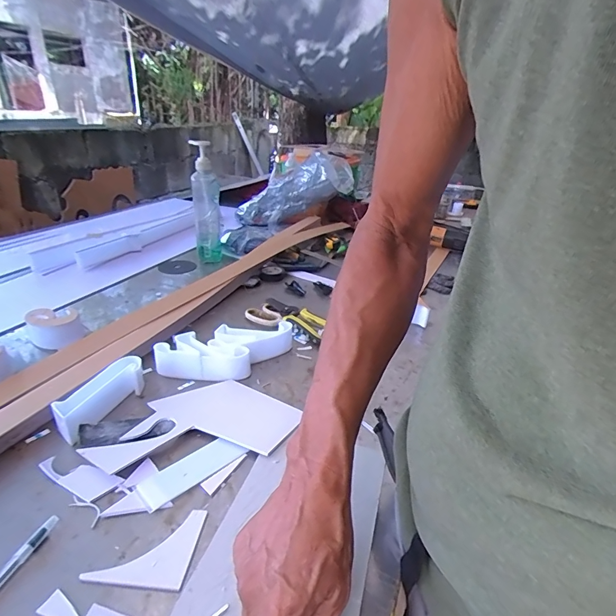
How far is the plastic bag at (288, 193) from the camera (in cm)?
127.2
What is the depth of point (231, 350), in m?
0.59
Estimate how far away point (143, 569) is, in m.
0.35
